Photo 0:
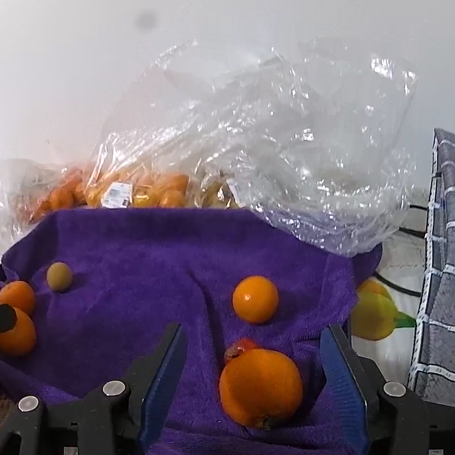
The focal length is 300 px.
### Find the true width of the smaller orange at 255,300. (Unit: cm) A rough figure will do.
3 centimetres

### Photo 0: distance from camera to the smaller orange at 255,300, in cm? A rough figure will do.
20 centimetres

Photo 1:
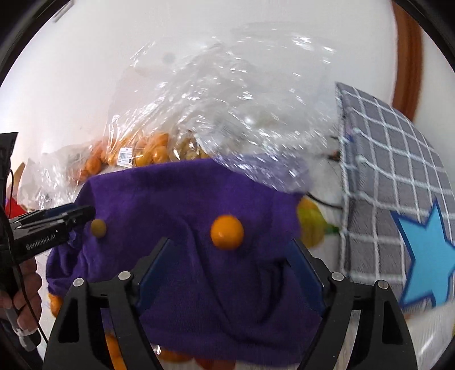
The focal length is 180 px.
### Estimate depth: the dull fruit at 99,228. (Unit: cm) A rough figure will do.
19 centimetres

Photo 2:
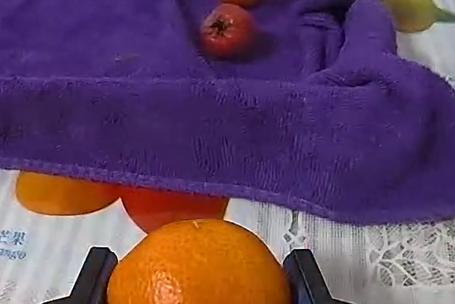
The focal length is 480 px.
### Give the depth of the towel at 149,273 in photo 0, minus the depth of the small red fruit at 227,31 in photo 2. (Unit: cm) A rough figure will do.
6 centimetres

